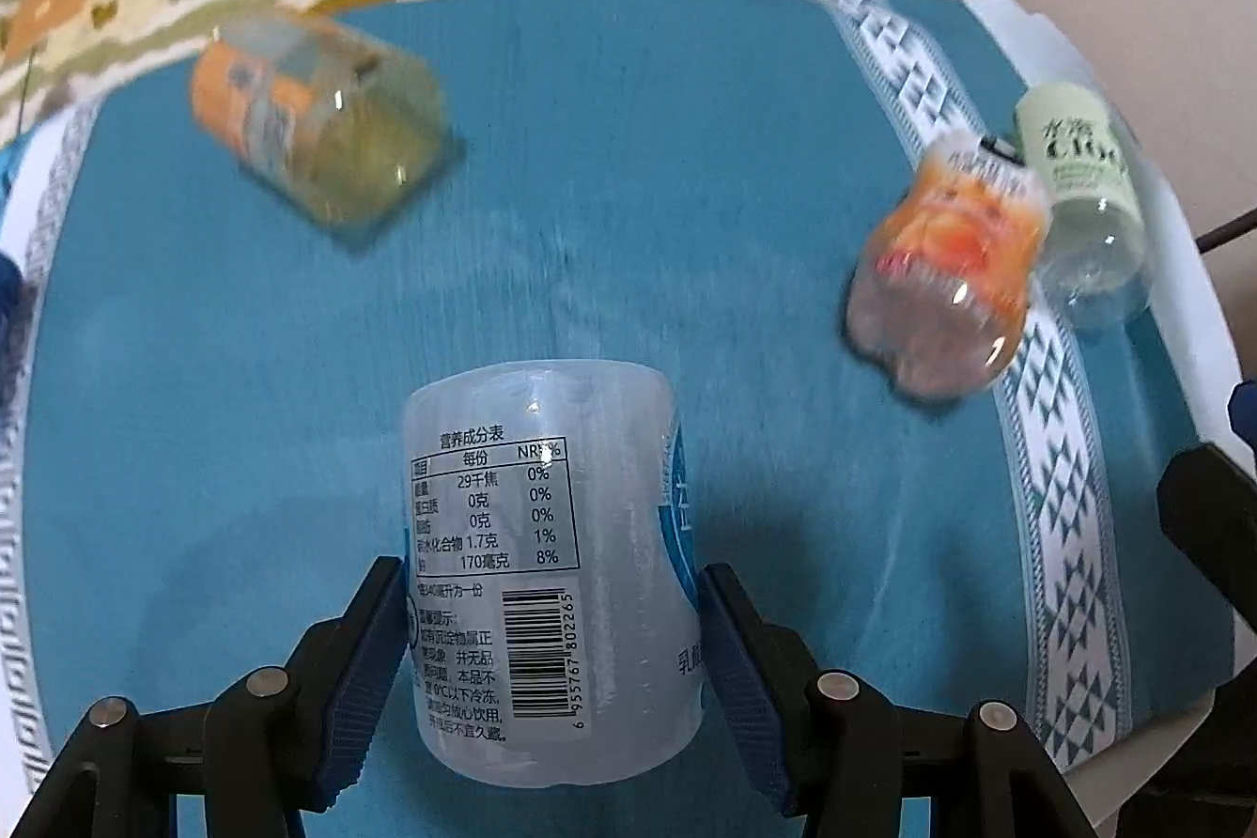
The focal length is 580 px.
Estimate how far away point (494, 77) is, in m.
0.200
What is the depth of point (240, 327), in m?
0.175
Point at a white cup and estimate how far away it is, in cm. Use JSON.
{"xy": [547, 573], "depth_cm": 8.3}
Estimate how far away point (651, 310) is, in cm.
17.8
